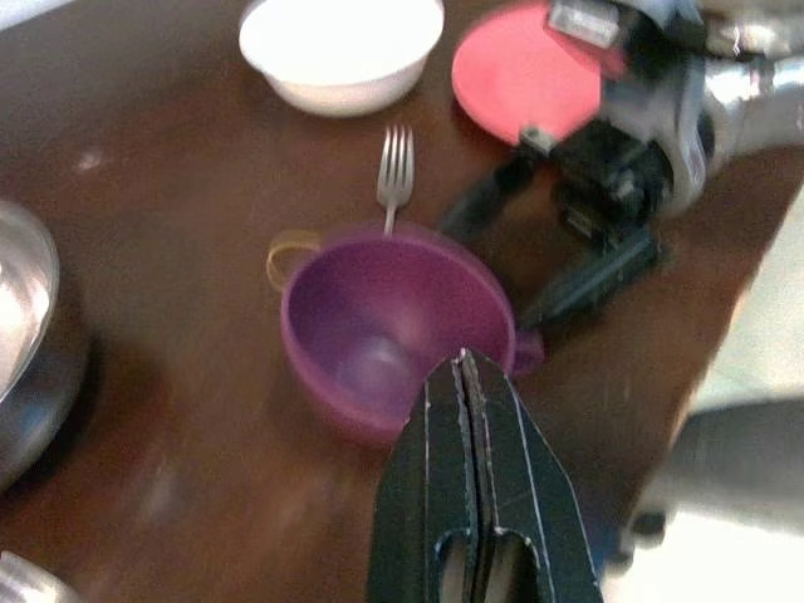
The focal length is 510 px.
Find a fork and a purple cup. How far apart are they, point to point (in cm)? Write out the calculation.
Fork: at (395, 179), depth ≈ 35.0 cm
Purple cup: at (381, 307), depth ≈ 26.2 cm
Difference across the image ≈ 8.8 cm
Depth difference = 35.0 - 26.2 = 8.8 cm
Total distance = √(difference across the image² + depth difference²) = √(8.8² + 8.8²) = 12.4 cm
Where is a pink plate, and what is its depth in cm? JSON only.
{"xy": [515, 78], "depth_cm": 41.0}
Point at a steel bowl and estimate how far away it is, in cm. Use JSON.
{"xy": [43, 333], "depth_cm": 21.0}
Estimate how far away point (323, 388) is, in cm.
21.3
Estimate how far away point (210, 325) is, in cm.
28.8
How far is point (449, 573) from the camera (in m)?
0.07
